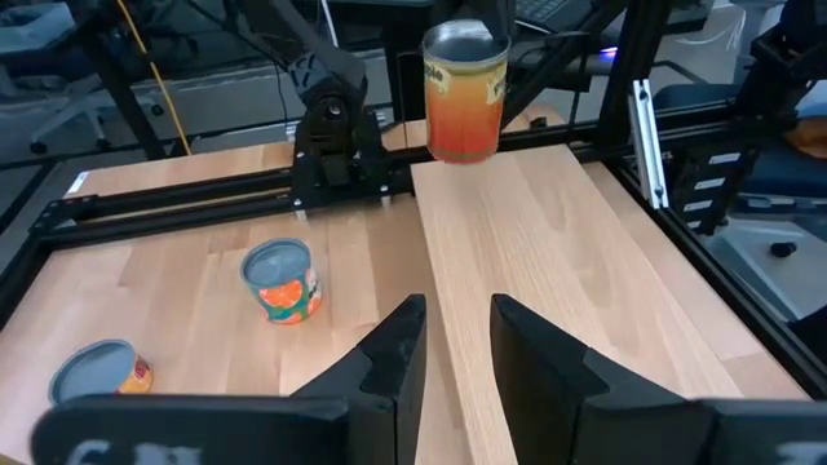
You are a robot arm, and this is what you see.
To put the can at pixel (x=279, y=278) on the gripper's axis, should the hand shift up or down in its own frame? Shift down.
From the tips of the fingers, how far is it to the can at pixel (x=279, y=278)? Around 303mm, I'd say.
